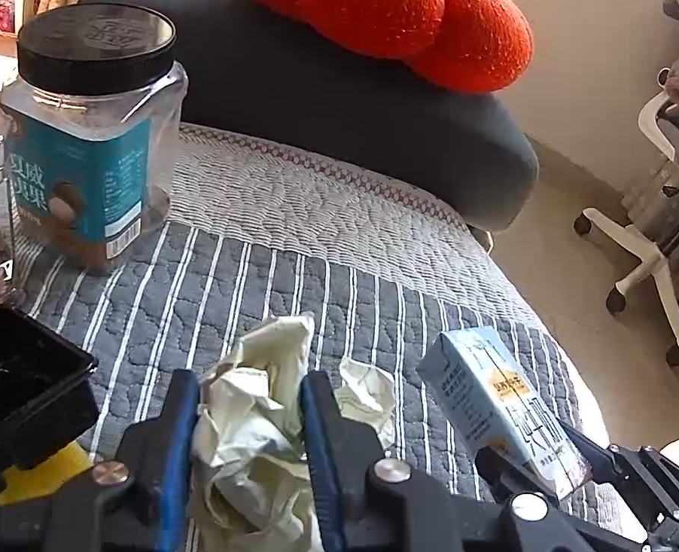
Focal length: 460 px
What distance is the striped grey quilt seen at (193, 262) from the camera at? I need it in m. Just the number.
0.32
Estimate the distance from the camera to point (479, 396). I need it in m. Just the number.
0.23
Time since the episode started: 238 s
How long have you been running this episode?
238 s
Estimate depth: point (189, 243). I need it in m. Just the number.
0.33
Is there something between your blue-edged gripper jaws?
Yes
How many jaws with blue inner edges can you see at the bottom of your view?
Two
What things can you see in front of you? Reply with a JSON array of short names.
["clear jar with black lid", "crumpled pale paper", "light blue carton", "black tray", "striped grey quilt", "dark grey cushion", "red-orange soft object", "white chair base with black casters"]
Give me the direct distance from the dark cushion seen at (330, 97) to point (479, 396). I need it in m. Just the number.
0.32
